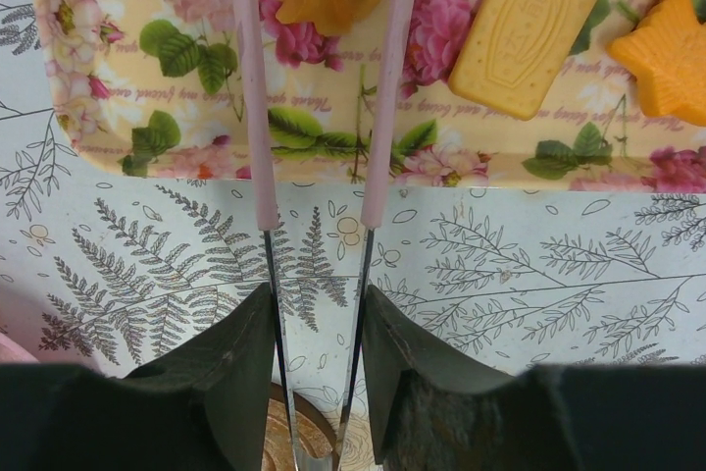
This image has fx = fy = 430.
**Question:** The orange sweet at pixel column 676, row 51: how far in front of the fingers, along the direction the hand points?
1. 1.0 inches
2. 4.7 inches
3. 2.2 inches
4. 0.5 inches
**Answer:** 3.

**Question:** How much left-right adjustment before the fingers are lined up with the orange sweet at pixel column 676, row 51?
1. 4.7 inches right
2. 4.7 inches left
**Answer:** 1.

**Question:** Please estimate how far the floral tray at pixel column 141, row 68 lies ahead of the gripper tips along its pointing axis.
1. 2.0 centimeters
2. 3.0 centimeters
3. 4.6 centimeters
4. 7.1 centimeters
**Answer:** 4.

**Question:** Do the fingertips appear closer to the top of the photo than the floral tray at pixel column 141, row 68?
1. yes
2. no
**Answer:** 2.

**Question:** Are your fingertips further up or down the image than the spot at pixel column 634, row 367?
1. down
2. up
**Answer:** 2.

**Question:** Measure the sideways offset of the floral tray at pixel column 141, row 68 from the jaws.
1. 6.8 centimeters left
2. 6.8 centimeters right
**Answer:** 1.

